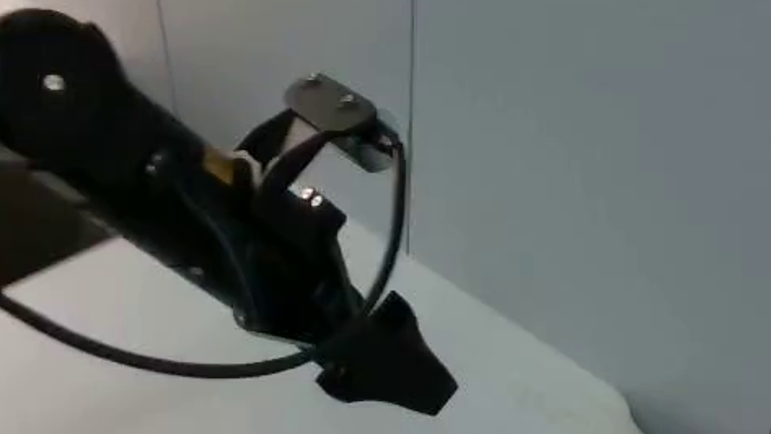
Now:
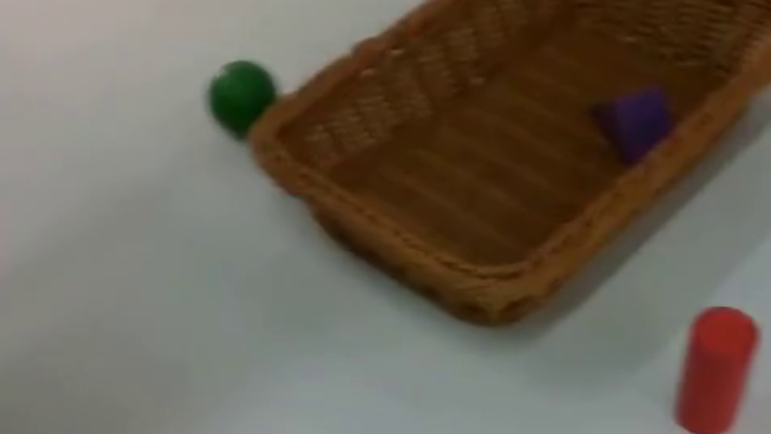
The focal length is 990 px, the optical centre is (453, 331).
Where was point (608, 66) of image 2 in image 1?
out of view
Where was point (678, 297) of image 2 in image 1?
out of view
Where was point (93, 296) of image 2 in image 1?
out of view
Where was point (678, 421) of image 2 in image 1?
out of view
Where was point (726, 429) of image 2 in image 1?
out of view
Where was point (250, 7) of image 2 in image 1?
out of view
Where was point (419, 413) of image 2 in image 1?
out of view
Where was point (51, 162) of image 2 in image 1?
out of view
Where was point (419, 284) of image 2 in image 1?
out of view
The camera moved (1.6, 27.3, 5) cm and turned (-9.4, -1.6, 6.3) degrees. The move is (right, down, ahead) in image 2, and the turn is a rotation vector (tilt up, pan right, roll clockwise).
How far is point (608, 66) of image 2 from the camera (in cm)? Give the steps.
Same point in image 1: out of view, so can't triangulate
Estimated depth ≈ 64.3 cm
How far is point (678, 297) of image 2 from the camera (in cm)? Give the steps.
Same point in image 1: out of view, so can't triangulate
Estimated depth ≈ 51.9 cm
